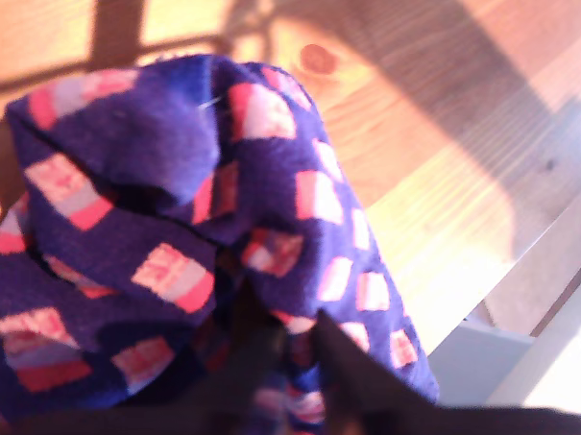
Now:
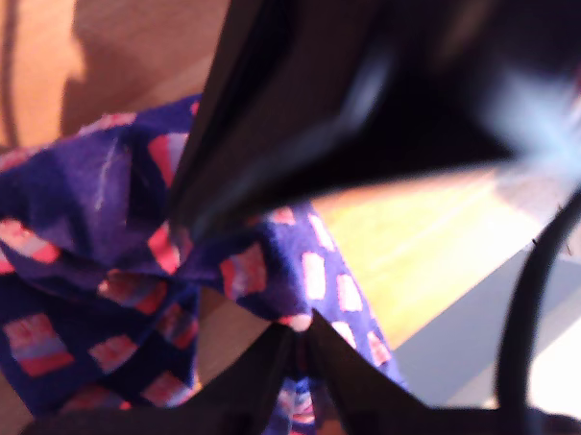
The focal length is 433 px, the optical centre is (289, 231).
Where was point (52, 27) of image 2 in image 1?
out of view
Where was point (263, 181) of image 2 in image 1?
moved
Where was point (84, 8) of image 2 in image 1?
out of view
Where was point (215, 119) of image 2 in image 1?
moved
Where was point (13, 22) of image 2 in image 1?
out of view
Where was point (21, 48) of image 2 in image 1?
out of view
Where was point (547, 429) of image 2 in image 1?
on the gripper
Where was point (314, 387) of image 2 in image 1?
on the gripper
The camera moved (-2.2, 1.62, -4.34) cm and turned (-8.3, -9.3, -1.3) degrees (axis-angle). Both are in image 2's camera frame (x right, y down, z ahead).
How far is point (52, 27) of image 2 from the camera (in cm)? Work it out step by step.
In image 1: out of view, so can't triangulate
Depth ~ 15.4 cm
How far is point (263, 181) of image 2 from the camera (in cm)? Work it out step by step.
In image 1: it moved, so can't triangulate
Depth ~ 8.2 cm
